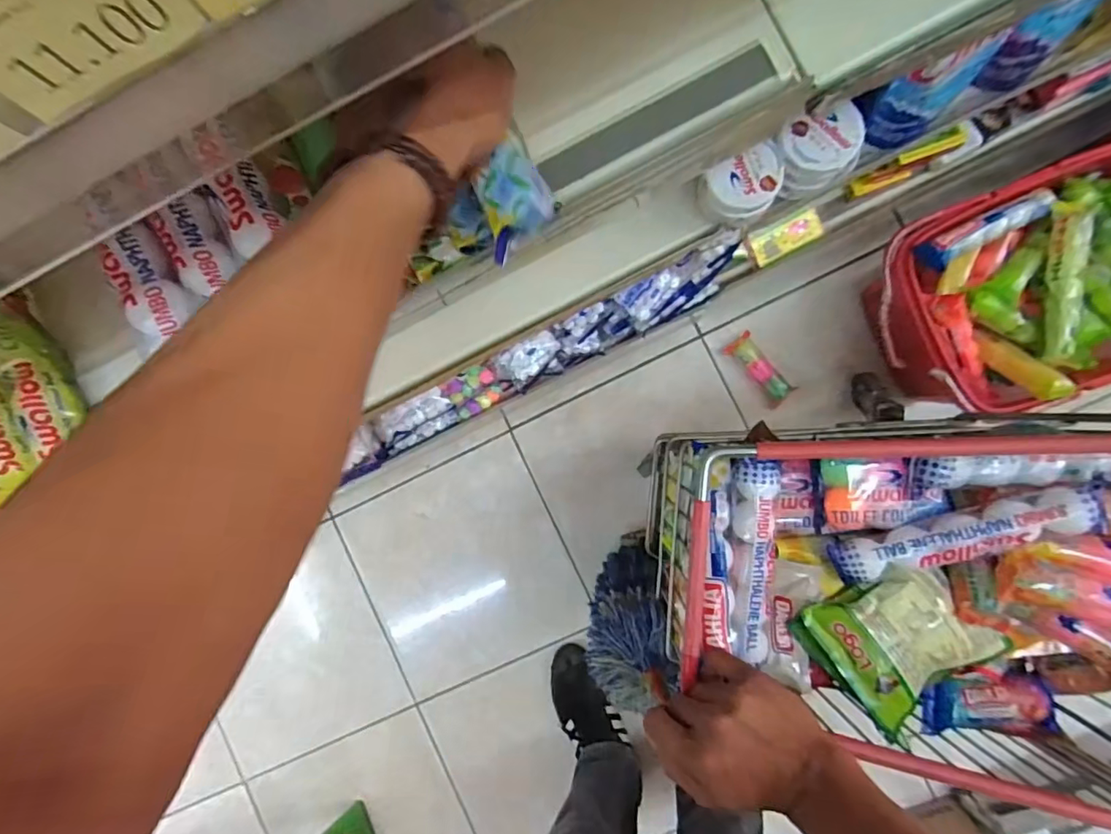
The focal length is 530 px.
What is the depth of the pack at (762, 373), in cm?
94.7
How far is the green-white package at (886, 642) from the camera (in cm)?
46.7
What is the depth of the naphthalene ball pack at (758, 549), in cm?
47.1
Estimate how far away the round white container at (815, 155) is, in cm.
56.7
